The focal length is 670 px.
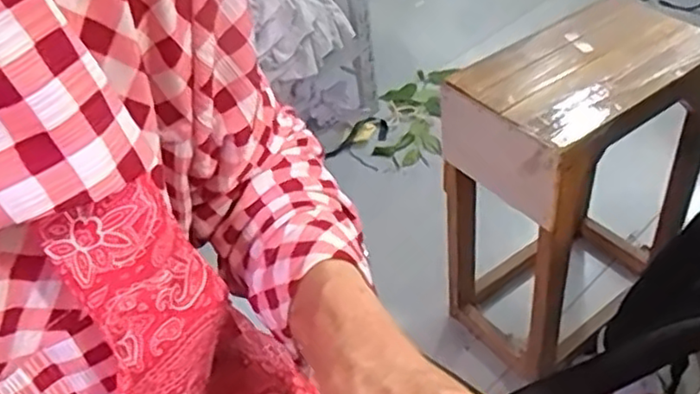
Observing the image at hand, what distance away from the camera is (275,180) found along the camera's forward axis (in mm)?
345

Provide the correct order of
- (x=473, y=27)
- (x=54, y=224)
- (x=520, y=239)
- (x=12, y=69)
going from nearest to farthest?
(x=12, y=69)
(x=54, y=224)
(x=520, y=239)
(x=473, y=27)

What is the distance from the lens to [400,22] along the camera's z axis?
8.535 feet

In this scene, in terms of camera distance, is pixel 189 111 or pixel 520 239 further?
pixel 520 239

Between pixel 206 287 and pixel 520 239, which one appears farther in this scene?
pixel 520 239

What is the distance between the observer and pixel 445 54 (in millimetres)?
2576

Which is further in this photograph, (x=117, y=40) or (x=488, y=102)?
(x=488, y=102)

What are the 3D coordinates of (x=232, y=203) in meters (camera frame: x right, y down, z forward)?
(-0.060, 0.003, 0.348)

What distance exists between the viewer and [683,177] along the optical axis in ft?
3.712

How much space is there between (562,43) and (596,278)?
554 millimetres

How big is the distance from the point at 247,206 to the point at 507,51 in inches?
31.94

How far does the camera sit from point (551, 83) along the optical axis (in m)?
0.981

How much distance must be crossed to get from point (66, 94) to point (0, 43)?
2.2 cm

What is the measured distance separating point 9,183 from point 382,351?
5.23 inches

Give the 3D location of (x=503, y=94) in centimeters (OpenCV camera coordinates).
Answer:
(22.2, -14.8, 96.5)

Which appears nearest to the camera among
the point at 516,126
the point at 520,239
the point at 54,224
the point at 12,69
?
the point at 12,69

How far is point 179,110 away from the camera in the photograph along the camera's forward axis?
0.920 feet

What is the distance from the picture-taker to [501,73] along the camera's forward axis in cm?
101.2

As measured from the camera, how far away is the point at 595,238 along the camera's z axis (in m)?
1.408

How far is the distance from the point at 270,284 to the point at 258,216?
0.136 feet

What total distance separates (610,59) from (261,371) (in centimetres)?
80.3

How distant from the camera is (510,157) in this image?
934 millimetres

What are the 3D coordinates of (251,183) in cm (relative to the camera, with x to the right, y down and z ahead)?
(-5.0, -0.7, 34.4)
